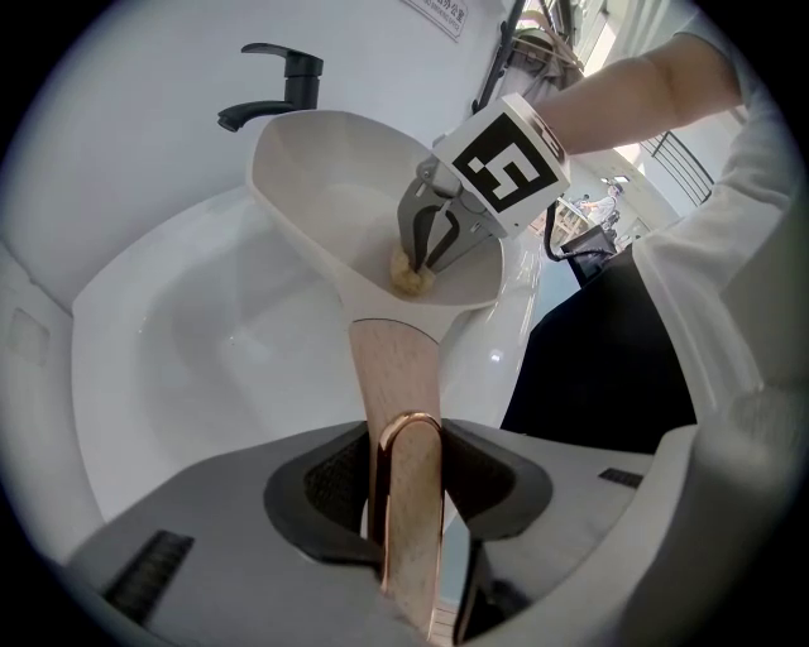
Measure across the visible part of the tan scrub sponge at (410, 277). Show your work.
Physical size ≈ 5.8 cm
Edges: (391, 262), (427, 291)
Size in pixels = √((427 − 391)² + (291 − 262)²) = 46 px
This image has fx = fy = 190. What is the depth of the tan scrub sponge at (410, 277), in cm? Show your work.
Depth = focal length × physical size / size in pixels = 190 × 5.8 / 46 = 24.0 cm
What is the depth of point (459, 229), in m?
0.18
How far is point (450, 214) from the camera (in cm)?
17.4
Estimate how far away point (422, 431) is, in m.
0.08
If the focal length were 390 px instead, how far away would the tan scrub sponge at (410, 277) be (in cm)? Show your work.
Depth = focal length × physical size / size in pixels = 390 × 5.8 / 46 = 49.2 cm
